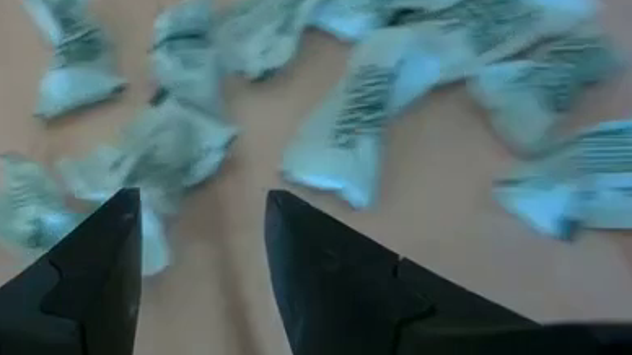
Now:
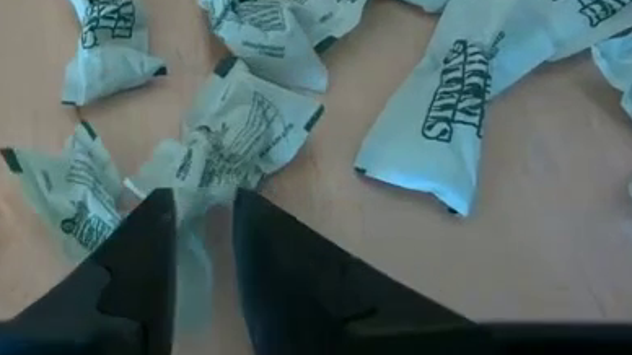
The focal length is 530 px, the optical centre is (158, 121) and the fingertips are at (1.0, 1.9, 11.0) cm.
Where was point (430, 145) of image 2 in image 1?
[338, 152]
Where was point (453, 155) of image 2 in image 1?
[356, 160]
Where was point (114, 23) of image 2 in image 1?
[82, 47]
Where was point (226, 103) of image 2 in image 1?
[156, 128]
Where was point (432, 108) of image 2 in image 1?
[341, 121]
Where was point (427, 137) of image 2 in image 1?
[335, 145]
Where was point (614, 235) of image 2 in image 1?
[483, 225]
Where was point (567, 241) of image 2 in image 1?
[445, 229]
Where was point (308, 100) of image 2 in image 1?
[226, 126]
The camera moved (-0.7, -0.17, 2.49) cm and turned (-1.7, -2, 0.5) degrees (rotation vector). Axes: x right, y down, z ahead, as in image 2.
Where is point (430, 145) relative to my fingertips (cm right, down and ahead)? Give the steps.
In image 1: (338, 152)
Lens distortion: small
Corrected for the turn = (338, 152) rotated by (1.7, 2, -0.5) degrees = (359, 135)
Parallax in x = 359 - 430 = -71 px
Pixels from centre = 359 - 158 = 201 px
Depth = (focal length * move right - pixels from centre * move ahead) / parallax = (530 * (-0.7) - 201 * 2.49) / (-71) = (-371 - 500.49) / (-71) = -871.49 / (-71) = 12.3 cm
Right of the camera = (x - centre x) * depth / focal length = (430 - 158) * 12.3 / 530 = 6.3 cm
Down from the camera = (y - centre y) * depth / focal length = (145 - 121) * 12.3 / 530 = 0.6 cm
Offset = (right, down, depth) - fingertips = (6.3, 0.6, 12.3) - (1.0, 1.9, 11.0) = (5.3, -1.3, 1.3) cm
Between the fingers? no
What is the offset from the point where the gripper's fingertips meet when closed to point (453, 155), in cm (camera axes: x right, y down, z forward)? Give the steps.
In image 1: (356, 160)
Lens distortion: small
Corrected for the turn = (356, 160) rotated by (1.7, 2, -0.5) degrees = (377, 143)
Parallax in x = 377 - 453 = -76 px
Pixels from centre = 377 - 158 = 219 px
Depth = (focal length * move right - pixels from centre * move ahead) / parallax = (530 * (-0.7) - 219 * 2.49) / (-76) = (-371 - 545.31) / (-76) = -916.31 / (-76) = 12.1 cm
Right of the camera = (x - centre x) * depth / focal length = (453 - 158) * 12.1 / 530 = 6.7 cm
Down from the camera = (y - centre y) * depth / focal length = (155 - 121) * 12.1 / 530 = 0.8 cm
Offset = (right, down, depth) - fingertips = (6.7, 0.8, 12.1) - (1.0, 1.9, 11.0) = (5.7, -1.1, 1.1) cm
Between the fingers? no
